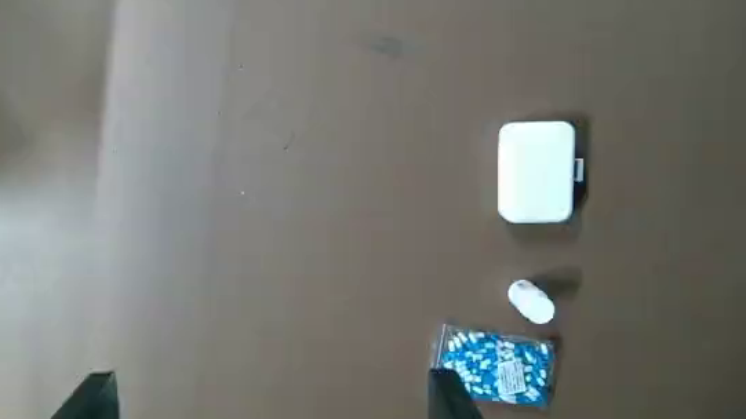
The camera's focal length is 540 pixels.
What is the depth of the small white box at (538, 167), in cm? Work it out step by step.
Real size ≈ 10.7 cm
Endpoints: (538, 121), (538, 222)
Apparent size = 222 - 121 = 101 px
Depth = focal length * real size / apparent size = 540 * 10.7 / 101 = 57.2 cm
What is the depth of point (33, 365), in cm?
64.6
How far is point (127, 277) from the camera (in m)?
0.63
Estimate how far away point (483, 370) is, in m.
0.62
